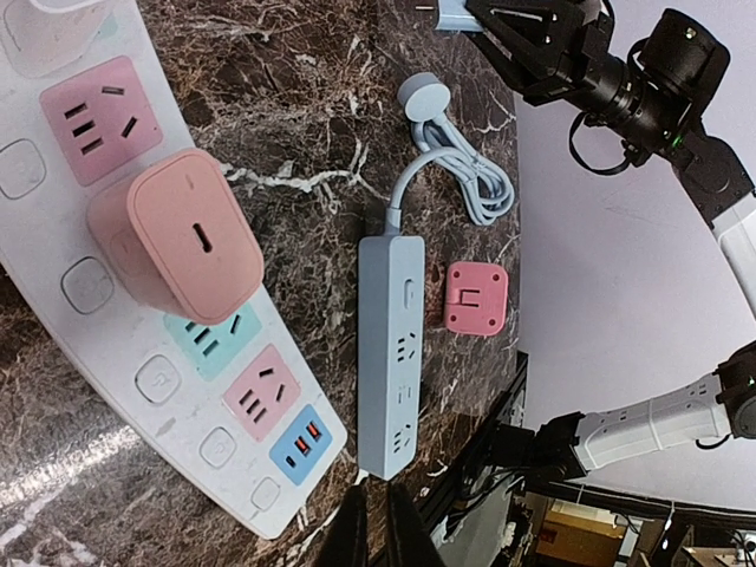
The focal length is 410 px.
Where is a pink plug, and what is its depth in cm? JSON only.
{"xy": [476, 286], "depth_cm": 35.2}
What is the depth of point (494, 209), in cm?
42.0
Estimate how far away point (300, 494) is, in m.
0.191
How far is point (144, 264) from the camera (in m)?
0.087
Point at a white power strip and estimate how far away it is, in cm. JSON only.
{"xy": [195, 408], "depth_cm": 13.9}
